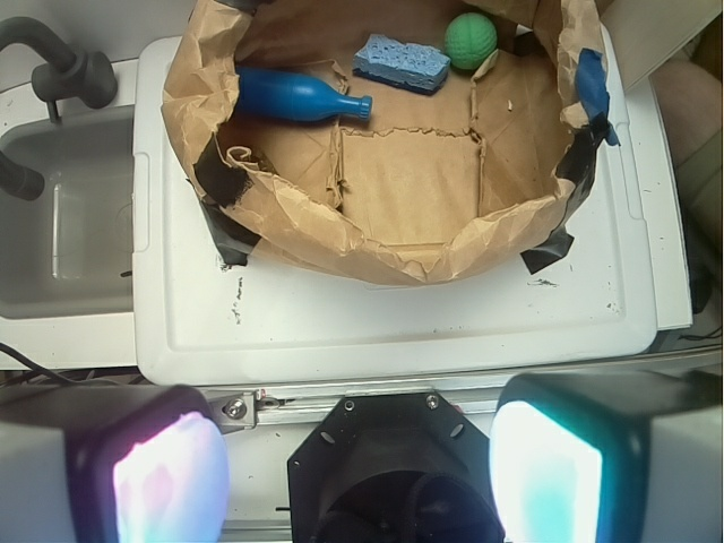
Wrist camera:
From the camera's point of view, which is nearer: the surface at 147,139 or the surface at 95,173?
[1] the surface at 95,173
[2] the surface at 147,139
[2] the surface at 147,139
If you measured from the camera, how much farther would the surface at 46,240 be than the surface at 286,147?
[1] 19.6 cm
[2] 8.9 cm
[2] 8.9 cm
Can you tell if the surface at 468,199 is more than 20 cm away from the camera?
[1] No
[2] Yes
[2] Yes
